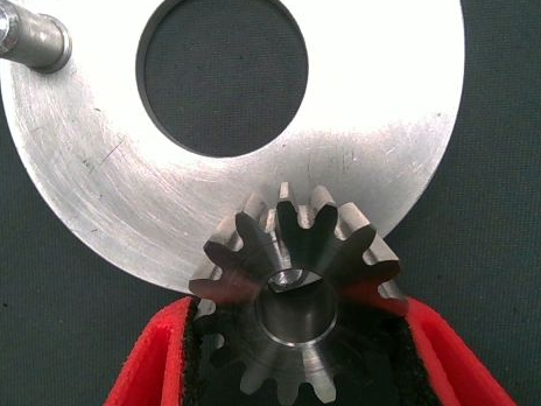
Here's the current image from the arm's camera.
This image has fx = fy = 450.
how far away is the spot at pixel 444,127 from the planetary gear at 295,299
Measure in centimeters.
Looks like 7.1 centimeters.
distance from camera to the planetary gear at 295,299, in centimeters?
The depth is 9.4 centimeters.
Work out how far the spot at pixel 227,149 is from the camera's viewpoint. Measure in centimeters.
It's about 13.8 centimeters away.
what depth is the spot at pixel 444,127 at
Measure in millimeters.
It's roughly 130 millimeters from the lens.
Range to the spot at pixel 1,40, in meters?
Maybe 0.104 meters.
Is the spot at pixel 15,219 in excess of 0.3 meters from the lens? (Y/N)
N
